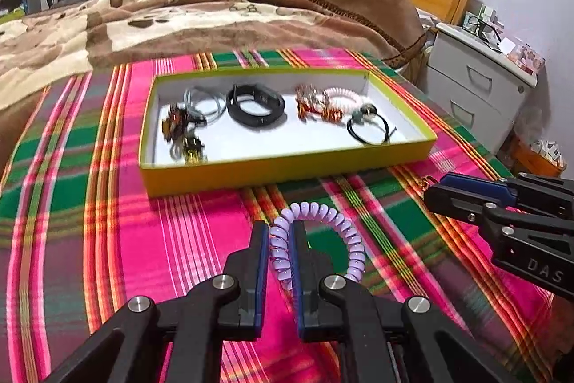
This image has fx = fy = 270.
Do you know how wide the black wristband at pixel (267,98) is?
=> 6.1 cm.
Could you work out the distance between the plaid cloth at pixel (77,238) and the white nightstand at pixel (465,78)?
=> 103.7 cm.
